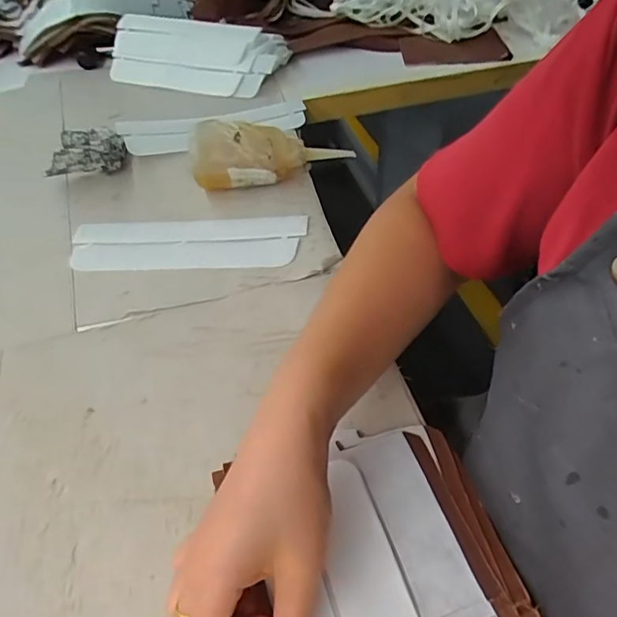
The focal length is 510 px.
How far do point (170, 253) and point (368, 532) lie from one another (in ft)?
1.034

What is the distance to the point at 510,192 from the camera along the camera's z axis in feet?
0.883

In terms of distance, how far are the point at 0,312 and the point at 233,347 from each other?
0.681ft

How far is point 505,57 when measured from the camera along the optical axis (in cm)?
69.0

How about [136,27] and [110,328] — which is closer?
[110,328]

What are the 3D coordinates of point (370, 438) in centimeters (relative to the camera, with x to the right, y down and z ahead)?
(4.0, 8.4, 32.8)

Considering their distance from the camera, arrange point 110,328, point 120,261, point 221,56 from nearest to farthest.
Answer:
point 110,328 → point 120,261 → point 221,56

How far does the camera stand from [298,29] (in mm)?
758

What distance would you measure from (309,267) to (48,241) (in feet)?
0.862

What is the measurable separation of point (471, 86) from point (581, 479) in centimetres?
63.9

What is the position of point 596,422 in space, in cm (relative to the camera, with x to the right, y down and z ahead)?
(10.9, 4.3, 19.2)

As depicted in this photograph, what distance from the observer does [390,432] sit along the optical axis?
1.080ft

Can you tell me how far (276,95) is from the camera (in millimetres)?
656

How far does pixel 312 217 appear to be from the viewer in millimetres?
498

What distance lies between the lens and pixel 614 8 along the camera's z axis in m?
0.207

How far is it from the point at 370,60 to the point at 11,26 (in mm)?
598

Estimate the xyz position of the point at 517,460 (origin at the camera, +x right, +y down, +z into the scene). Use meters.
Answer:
(0.099, 0.071, 0.238)

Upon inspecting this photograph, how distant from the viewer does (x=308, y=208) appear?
50.6cm

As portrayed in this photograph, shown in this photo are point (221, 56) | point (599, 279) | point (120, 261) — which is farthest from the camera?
point (221, 56)

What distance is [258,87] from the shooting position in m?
0.669

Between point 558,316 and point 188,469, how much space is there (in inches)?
9.43

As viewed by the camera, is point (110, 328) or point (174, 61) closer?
point (110, 328)

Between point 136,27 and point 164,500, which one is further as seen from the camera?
point 136,27
